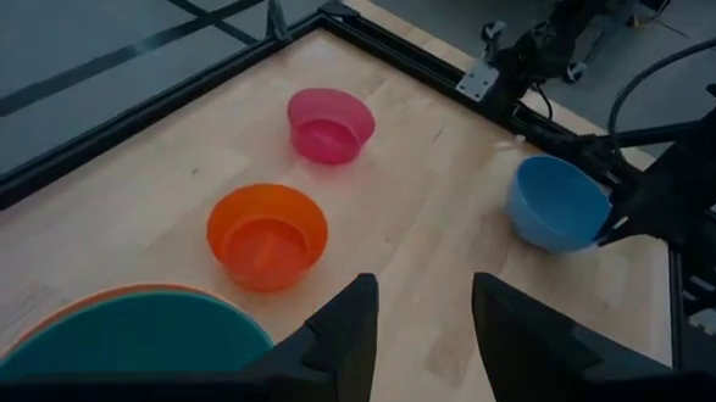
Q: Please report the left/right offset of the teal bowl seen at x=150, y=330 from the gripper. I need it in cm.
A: That's 18.6 centimetres left.
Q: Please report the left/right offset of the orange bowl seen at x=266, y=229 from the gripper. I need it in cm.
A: That's 15.4 centimetres left.
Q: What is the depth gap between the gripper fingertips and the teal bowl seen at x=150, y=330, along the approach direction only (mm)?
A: About 142 millimetres along the axis.
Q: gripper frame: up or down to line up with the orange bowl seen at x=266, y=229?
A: It's down in the gripper's frame.
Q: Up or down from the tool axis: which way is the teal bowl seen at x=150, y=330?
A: You'd move down.
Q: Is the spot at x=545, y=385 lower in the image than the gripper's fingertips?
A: Yes.
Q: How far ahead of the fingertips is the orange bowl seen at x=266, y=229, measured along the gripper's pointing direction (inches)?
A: 12.5 inches along the approach axis.
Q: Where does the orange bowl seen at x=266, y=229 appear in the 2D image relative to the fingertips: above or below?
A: The orange bowl seen at x=266, y=229 appears above the fingertips in the 2D image.
